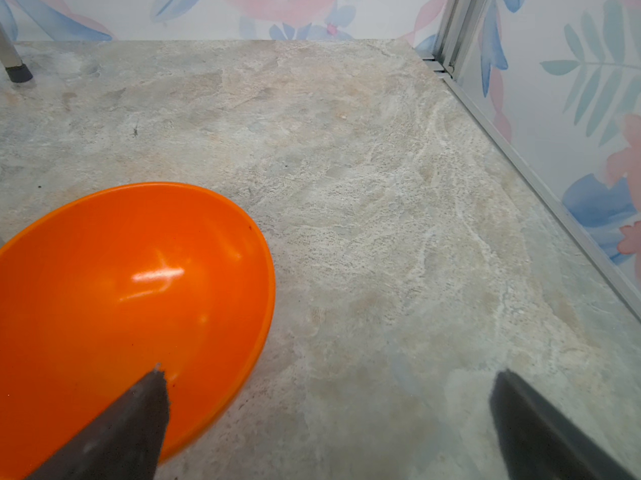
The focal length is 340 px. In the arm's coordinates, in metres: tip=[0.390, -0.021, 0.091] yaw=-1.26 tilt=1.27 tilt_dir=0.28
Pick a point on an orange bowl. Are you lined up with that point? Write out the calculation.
Orange bowl: pixel (96, 324)
Spot straight below the gripper: (318, 460)
Error right in the image: about -0.102 m
Error up in the image: about 0.039 m
Image right, in the arm's axes = (cos(yaw), sin(yaw)) = (cos(-1.26), sin(-1.26)) = (0.306, -0.952)
Image up, in the arm's axes = (-sin(yaw), cos(yaw)) = (0.952, 0.306)
Move = error right * image right + error up * image up = -0.102 * (0.306, -0.952) + 0.039 * (0.952, 0.306) = (0.006, 0.109) m
Goal = tip + move = (0.390, -0.021) + (0.006, 0.109) = (0.396, 0.088) m
Length of the move = sqrt(0.006^2 + 0.109^2) = 0.109 m
Lined up (within 0.02 m)? 0.109 >= 0.02, so no
